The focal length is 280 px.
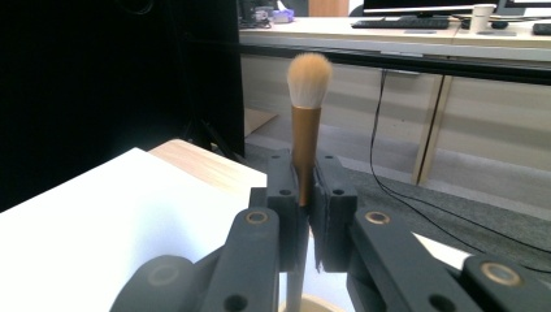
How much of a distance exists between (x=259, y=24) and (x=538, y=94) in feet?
4.768

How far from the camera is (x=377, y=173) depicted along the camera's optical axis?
160.6 centimetres

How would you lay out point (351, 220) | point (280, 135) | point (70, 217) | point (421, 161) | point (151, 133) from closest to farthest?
point (351, 220)
point (70, 217)
point (421, 161)
point (151, 133)
point (280, 135)

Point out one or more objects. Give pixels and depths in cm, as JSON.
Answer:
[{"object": "ferrule", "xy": [306, 194], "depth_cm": 9.8}]

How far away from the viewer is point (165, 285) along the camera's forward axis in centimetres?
5.2

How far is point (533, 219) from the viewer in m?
1.253

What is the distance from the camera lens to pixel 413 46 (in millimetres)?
1101

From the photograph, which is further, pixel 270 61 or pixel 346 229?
pixel 270 61

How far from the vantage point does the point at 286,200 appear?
0.078 meters

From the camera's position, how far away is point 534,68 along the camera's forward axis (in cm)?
71.7

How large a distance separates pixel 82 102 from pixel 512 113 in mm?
1788

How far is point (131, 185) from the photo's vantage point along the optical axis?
523 mm

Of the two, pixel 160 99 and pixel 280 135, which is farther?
pixel 280 135

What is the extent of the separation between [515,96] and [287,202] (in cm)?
136.6

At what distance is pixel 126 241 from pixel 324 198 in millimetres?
416

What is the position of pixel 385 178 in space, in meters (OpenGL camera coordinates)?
(0.617, -0.132, -1.574)

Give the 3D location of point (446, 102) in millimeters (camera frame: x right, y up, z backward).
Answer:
(743, 230, -1214)

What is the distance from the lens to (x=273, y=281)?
0.051 m
